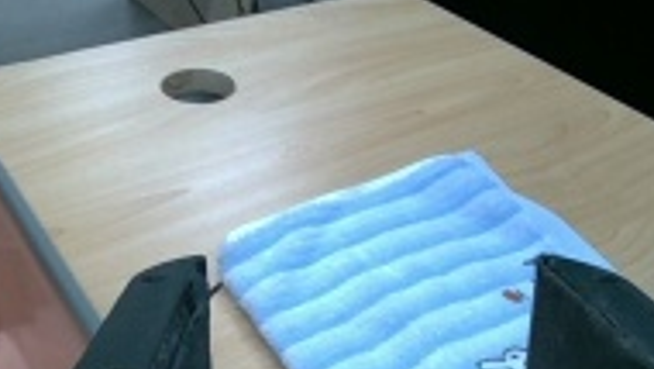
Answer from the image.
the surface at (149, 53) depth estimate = 0.532 metres.
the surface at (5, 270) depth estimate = 0.274 metres.
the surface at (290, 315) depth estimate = 0.314 metres.
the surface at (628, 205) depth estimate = 0.429 metres.
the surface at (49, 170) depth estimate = 0.404 metres.
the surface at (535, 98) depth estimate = 0.528 metres.
